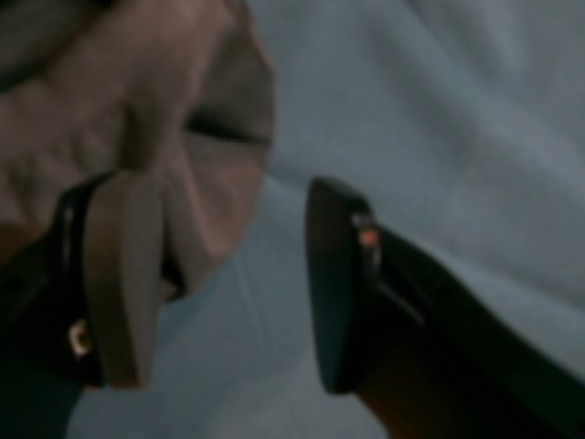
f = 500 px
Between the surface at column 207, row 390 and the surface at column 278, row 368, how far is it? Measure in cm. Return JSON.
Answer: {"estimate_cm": 3}
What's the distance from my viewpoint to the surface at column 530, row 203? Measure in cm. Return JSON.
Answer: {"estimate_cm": 25}
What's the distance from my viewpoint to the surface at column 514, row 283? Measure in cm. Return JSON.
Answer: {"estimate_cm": 24}
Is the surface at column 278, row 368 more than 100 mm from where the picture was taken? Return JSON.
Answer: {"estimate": true}
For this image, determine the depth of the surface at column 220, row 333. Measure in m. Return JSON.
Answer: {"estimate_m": 0.22}
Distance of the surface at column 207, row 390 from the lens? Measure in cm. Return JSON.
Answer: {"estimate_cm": 22}
